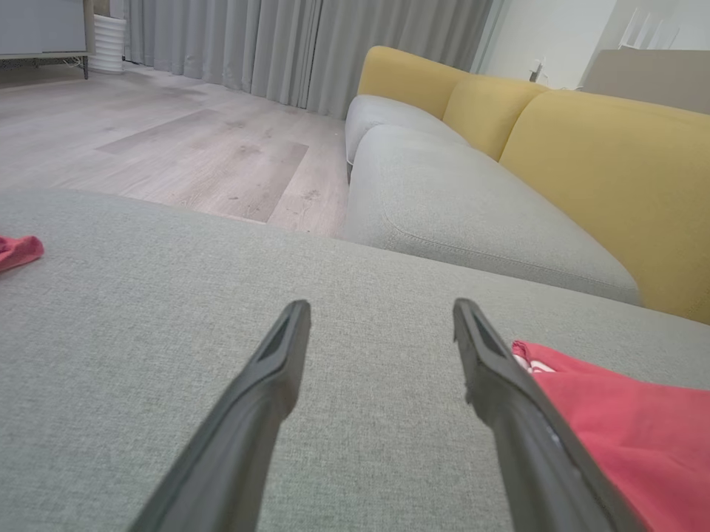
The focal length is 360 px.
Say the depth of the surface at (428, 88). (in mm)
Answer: 2558 millimetres
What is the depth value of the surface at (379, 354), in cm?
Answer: 25.2 centimetres
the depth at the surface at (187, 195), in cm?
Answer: 127.5 centimetres
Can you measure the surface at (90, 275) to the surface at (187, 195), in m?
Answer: 1.107 metres
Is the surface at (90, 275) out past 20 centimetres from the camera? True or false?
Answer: True
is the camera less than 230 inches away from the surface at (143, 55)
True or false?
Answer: True
